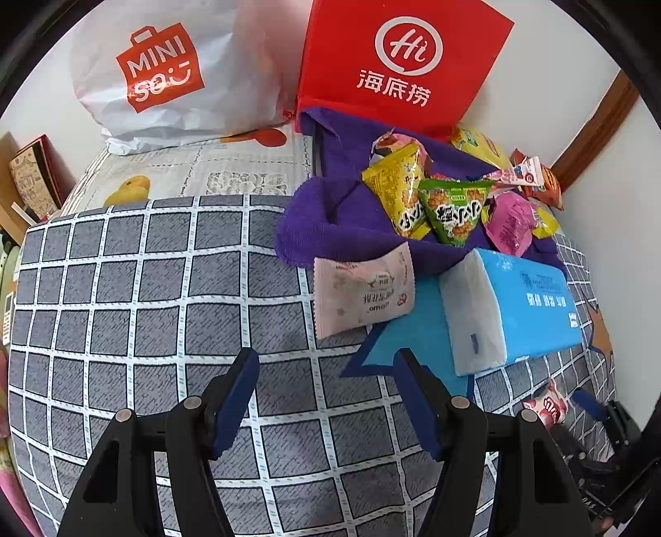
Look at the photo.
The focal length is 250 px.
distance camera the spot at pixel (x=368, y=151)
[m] 0.279 m.
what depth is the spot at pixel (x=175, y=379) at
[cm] 12.9 cm.
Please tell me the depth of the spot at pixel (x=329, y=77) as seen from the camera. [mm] 224 mm.
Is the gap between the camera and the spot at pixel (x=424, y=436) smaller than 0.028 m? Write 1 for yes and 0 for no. 0
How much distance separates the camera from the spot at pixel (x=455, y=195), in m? 0.179 m.
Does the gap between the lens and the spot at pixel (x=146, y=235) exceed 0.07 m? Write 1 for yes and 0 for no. 1
